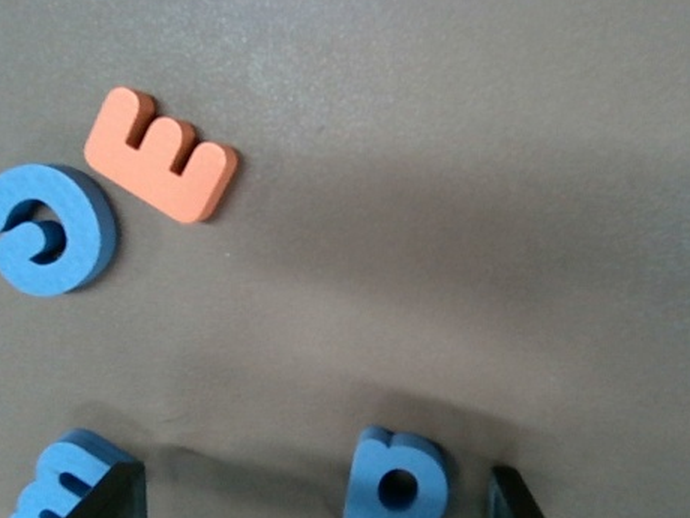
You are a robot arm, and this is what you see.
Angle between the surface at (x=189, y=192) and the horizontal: 2°
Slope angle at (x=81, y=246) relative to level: 0°
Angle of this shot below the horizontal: 76°
